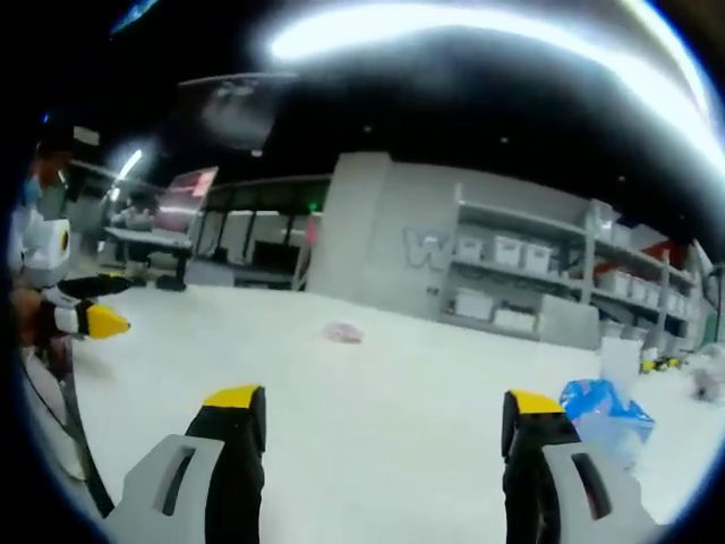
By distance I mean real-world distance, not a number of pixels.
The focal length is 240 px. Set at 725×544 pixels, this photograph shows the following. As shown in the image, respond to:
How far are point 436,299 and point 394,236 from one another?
95.5 cm

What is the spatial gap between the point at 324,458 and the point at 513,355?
686 millimetres

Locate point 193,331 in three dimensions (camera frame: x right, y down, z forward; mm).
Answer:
(-283, 76, 286)

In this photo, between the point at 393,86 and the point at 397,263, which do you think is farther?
the point at 397,263

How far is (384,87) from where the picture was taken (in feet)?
6.459

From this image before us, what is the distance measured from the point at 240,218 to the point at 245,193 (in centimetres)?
50.7

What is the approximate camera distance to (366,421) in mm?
204

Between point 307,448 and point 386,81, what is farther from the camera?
point 386,81

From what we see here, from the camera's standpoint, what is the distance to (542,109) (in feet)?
4.983

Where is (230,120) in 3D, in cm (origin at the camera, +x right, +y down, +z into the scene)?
(-47.9, -52.8, 54.3)

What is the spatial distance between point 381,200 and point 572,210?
9.263 feet

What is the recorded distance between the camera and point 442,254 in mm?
2891

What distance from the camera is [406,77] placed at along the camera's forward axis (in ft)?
5.768

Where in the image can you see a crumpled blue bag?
(605, 411)

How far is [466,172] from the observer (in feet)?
9.574

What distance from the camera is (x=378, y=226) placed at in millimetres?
3080

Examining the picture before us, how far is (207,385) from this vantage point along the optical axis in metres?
0.176

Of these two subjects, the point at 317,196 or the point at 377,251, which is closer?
the point at 377,251
